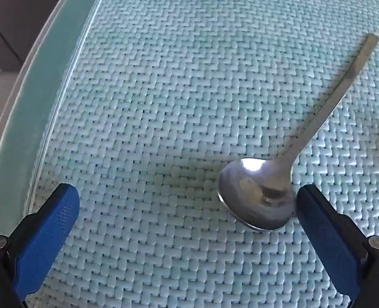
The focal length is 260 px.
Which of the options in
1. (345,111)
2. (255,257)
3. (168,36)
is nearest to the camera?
(255,257)

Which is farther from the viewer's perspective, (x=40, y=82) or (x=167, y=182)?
(x=40, y=82)

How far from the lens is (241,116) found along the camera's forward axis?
13.5 centimetres

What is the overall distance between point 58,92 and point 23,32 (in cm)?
99.7

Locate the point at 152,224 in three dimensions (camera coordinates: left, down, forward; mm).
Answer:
(17, 33, 118)

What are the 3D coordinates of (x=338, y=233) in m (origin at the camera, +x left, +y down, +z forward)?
(-0.050, 0.029, 0.077)

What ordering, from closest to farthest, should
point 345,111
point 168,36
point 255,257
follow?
1. point 255,257
2. point 345,111
3. point 168,36

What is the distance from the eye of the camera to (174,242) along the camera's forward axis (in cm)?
11.5

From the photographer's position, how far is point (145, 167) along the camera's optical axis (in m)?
0.128

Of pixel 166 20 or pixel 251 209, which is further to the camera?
pixel 166 20

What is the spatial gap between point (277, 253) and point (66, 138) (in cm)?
12.3

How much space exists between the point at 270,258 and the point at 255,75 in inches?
3.87

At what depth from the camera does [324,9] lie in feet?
0.527

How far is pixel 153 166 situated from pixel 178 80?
2.00 inches

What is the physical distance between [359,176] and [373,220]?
0.083 feet

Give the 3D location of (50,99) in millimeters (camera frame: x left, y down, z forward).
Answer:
(87, -31, 145)

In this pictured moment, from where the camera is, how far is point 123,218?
0.119 metres

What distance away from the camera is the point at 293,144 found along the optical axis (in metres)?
0.127

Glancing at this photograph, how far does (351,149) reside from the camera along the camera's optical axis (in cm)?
12.4

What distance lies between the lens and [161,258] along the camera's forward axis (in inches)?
4.42

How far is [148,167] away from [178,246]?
0.134ft

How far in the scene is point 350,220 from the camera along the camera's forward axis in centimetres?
8.1
